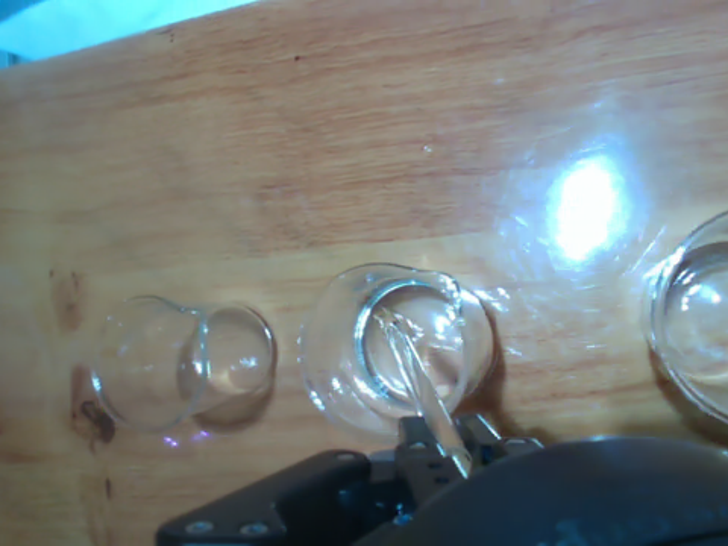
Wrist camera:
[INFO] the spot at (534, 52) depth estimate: 15.4 inches
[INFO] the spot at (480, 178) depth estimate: 15.7 inches
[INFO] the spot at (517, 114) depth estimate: 15.5 inches
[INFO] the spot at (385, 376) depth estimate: 15.3 inches
